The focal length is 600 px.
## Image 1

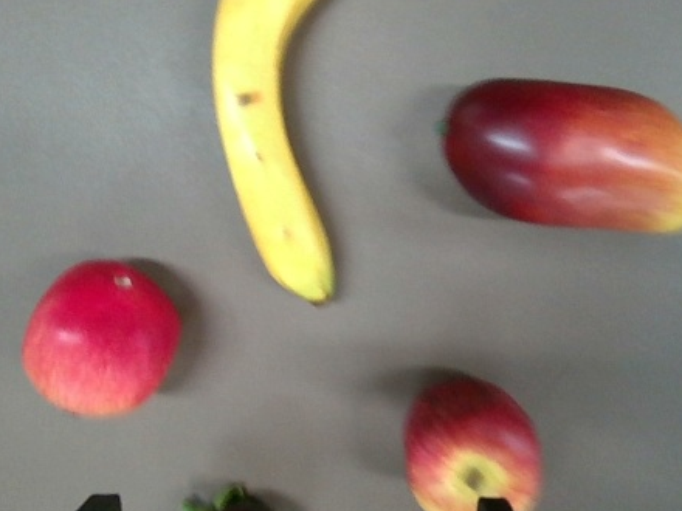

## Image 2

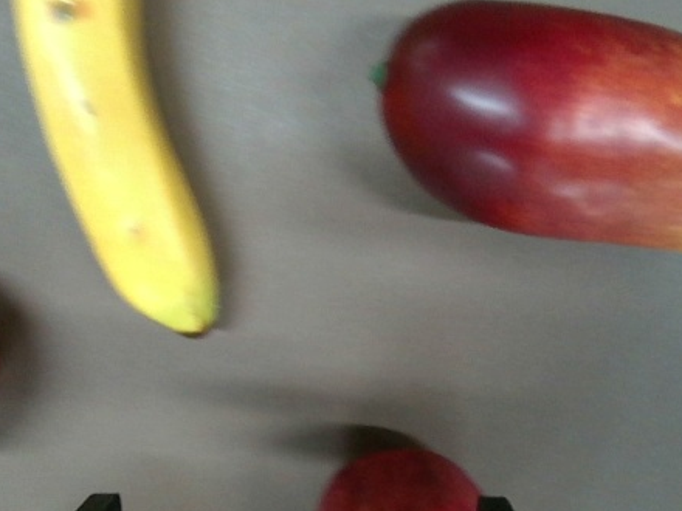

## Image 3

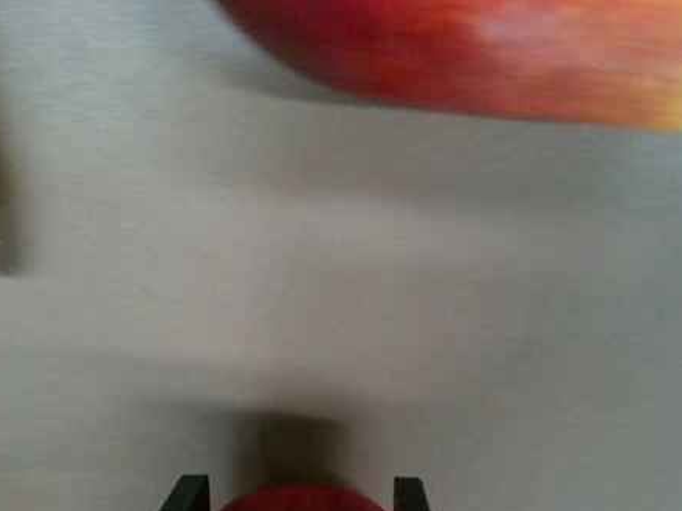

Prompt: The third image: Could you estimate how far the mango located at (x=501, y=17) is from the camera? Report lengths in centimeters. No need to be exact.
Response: 10 cm

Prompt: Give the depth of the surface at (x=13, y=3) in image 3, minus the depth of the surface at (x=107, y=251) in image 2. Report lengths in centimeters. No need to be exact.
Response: -5 cm

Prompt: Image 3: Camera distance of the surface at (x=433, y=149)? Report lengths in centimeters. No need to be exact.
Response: 15 cm

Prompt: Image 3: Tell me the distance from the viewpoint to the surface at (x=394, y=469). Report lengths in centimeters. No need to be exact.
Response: 18 cm

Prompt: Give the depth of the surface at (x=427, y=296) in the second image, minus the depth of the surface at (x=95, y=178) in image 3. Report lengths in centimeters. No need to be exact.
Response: 7 cm

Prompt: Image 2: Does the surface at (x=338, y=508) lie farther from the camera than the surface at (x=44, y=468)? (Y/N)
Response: N

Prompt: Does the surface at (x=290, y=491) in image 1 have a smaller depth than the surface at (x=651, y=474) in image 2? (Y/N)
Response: N

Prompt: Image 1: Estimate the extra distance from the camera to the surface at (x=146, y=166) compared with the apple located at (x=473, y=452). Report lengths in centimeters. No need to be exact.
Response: 6 cm

